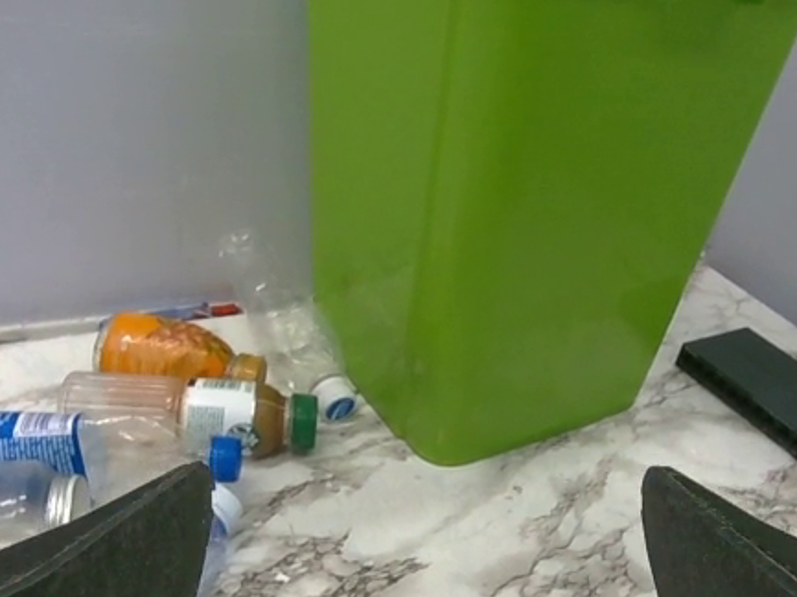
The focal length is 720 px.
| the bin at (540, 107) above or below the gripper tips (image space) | above |
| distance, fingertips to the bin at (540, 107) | 296 millimeters |
